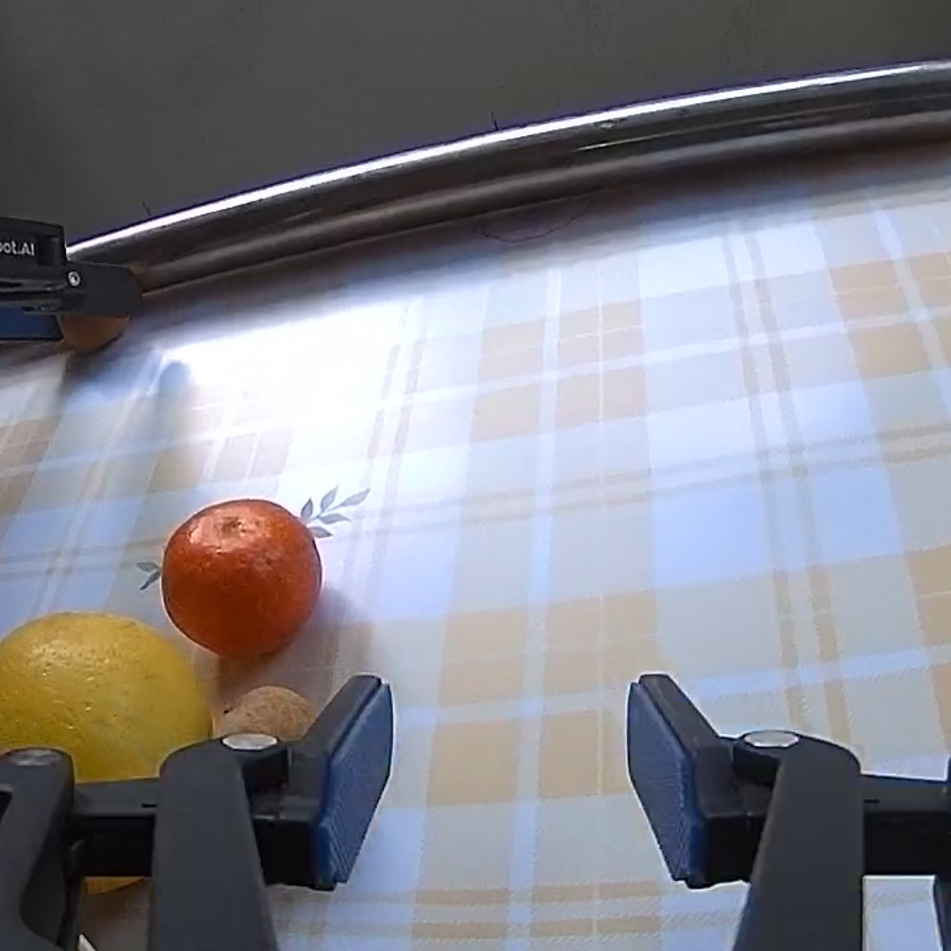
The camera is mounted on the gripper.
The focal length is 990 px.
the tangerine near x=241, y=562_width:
38 millimeters
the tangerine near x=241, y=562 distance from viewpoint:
217 millimeters
